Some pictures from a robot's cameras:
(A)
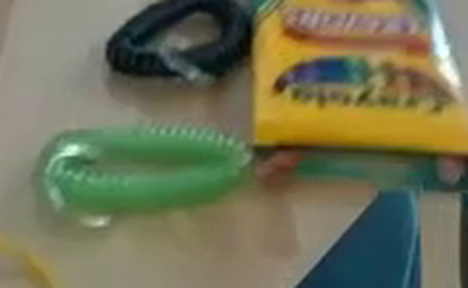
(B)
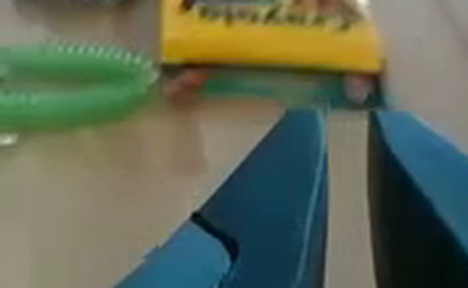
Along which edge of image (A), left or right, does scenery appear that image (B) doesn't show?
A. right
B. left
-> B
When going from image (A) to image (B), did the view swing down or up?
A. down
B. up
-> A
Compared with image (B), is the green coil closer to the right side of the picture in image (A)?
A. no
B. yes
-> B
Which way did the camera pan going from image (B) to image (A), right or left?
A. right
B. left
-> B
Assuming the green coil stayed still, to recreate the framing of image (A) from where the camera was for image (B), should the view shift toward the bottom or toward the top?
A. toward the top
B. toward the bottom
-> A
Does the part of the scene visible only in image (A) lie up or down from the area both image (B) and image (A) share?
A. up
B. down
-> A
